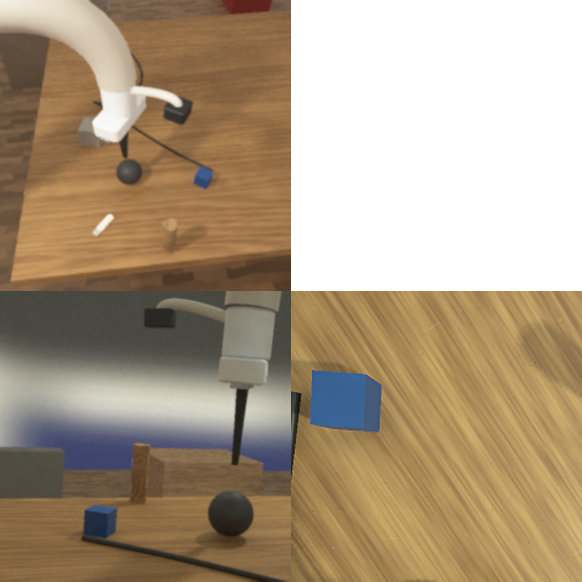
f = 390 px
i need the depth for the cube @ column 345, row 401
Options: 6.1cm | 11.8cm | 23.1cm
23.1cm
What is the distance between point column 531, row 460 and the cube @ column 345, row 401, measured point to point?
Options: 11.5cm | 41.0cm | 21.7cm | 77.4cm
11.5cm
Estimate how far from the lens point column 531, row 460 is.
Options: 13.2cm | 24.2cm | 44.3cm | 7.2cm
24.2cm
